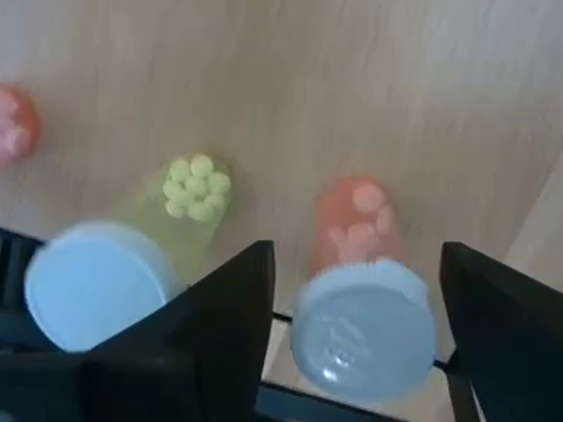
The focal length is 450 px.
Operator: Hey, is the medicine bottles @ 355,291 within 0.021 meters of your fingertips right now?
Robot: no
